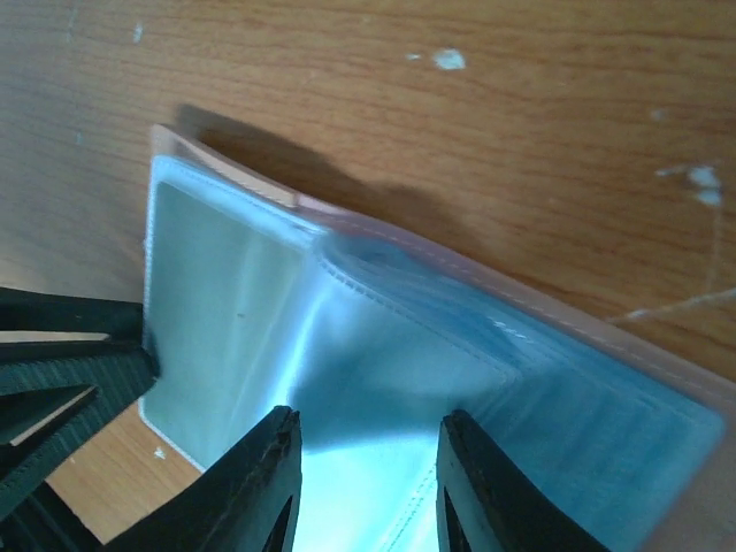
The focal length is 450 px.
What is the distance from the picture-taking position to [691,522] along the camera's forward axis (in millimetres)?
77

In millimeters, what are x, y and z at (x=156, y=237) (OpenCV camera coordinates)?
(-61, -11, 130)

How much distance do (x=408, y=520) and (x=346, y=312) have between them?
0.165 feet

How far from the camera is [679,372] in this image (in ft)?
0.25

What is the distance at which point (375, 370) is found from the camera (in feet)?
0.32

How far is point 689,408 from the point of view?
0.07 meters

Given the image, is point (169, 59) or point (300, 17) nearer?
point (300, 17)

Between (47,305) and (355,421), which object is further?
(47,305)

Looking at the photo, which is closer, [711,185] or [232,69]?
[711,185]

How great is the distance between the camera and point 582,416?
8.2cm

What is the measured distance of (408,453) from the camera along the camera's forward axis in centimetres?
9.8

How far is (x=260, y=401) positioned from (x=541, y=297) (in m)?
0.08

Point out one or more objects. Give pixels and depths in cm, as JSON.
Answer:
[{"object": "blue card", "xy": [575, 391], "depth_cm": 8.1}, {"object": "sleeves", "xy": [368, 414], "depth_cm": 10.1}]

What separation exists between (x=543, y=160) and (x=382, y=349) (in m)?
0.05

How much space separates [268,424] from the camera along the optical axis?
7.9 centimetres

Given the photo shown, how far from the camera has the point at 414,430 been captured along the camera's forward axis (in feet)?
0.32

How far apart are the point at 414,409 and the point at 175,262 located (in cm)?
8.0

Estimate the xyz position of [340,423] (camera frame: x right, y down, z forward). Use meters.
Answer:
(-0.006, 0.035, 0.105)
